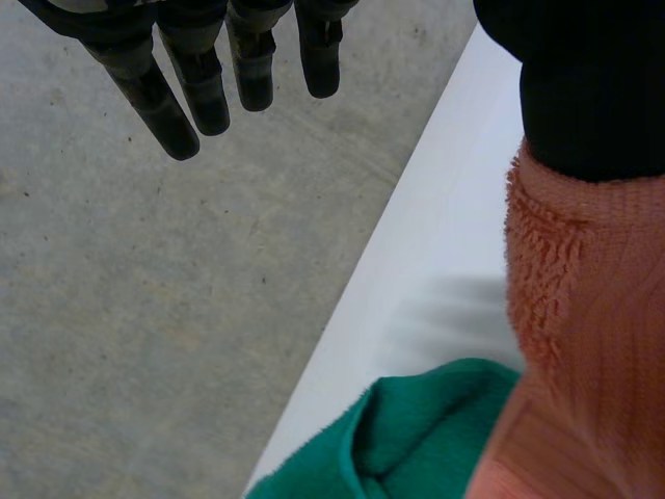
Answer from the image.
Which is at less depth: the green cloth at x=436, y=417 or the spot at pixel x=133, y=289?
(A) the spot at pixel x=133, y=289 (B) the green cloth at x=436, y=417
B
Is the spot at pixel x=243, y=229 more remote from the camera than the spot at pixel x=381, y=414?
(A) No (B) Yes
B
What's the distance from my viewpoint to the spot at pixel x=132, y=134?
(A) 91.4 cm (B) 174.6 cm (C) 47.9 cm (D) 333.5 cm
C
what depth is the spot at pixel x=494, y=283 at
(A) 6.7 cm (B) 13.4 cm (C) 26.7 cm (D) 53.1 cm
C
